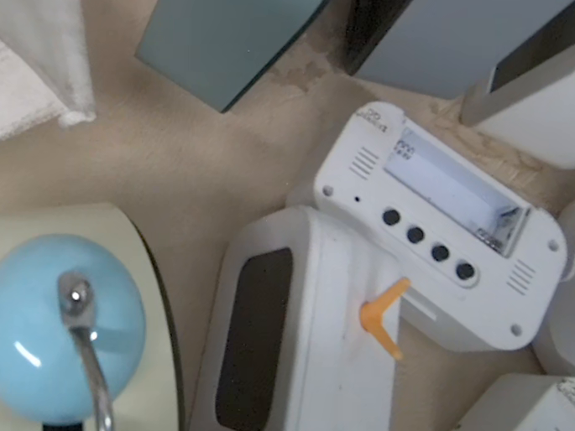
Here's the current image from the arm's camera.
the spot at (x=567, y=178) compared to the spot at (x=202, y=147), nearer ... spot at (x=202, y=147)
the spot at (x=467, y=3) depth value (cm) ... 20
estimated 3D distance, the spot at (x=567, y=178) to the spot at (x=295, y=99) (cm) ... 12
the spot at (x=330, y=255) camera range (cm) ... 18
